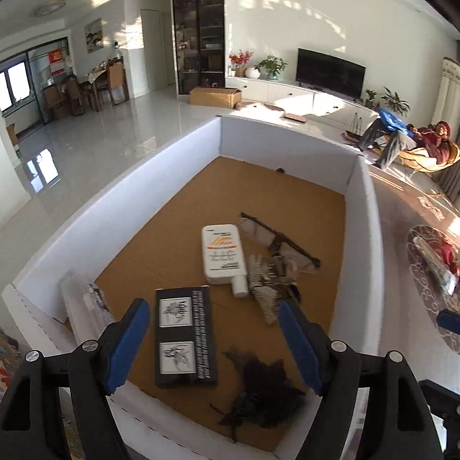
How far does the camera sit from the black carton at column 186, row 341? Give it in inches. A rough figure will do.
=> 7 in
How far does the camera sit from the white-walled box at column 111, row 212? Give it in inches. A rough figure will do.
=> 10 in
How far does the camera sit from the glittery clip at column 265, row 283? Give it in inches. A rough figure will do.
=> 9 in
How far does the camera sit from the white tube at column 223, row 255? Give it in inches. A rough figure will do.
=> 10 in
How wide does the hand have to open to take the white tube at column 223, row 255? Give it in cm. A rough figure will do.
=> 5 cm
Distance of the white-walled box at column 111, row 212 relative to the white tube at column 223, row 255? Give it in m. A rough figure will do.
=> 0.15 m
